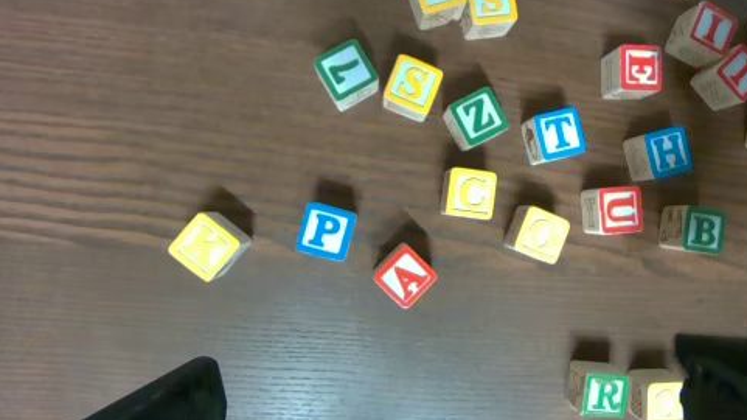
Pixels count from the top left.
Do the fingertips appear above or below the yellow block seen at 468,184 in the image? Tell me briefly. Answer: The fingertips appear below the yellow block seen at 468,184 in the image.
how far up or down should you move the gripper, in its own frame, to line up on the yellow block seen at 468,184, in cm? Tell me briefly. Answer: It's 5.4 centimeters down.
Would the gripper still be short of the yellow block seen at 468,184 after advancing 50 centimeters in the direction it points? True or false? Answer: false
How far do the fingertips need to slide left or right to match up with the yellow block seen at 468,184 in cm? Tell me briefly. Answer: Approximately 1.2 centimeters right.
